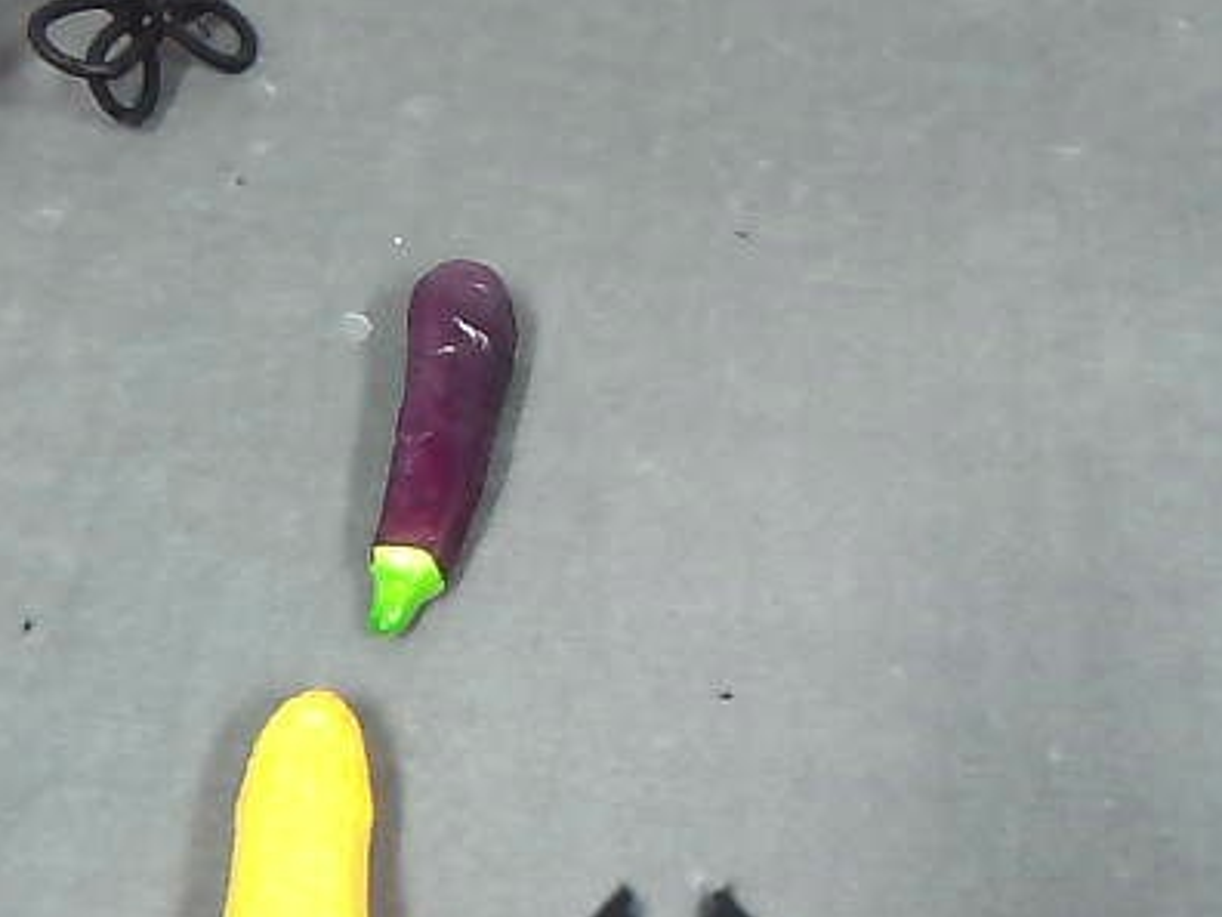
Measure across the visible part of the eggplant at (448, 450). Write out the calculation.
Real span ~ 3.4 cm
Endpoints: (397, 443), (488, 457)
Span in the image = sqrt((488 - 397)**2 + (457 - 443)**2) = 92 px
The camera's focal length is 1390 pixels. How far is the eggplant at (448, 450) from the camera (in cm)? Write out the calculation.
Distance = focal length * real span / span in the image = 1390 * 3.4 / 92 = 51.4 cm
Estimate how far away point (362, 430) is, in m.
0.548
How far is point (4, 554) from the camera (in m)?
0.498
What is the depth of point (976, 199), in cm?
66.6
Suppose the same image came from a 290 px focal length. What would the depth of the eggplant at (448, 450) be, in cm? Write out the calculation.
Distance = focal length * real span / span in the image = 290 * 3.4 / 92 = 10.7 cm
